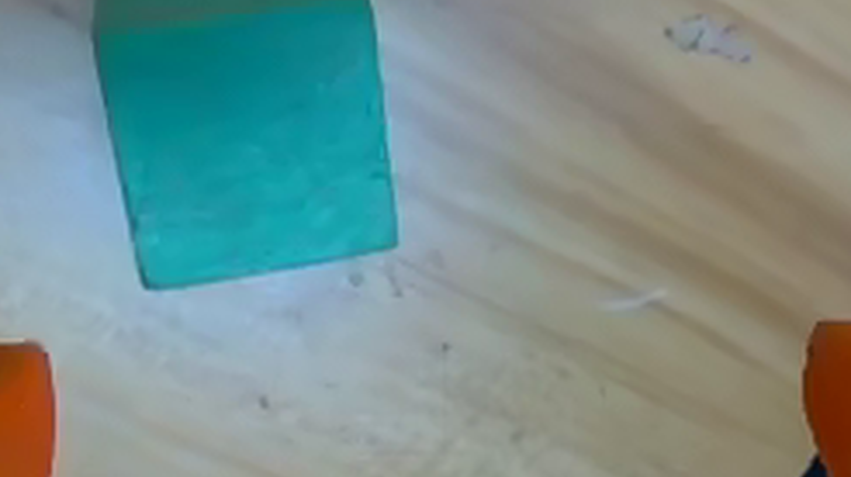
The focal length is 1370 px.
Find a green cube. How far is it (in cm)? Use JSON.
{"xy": [236, 70], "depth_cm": 19.5}
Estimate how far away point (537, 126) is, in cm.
25.0
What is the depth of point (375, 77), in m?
0.20
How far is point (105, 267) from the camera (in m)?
0.25
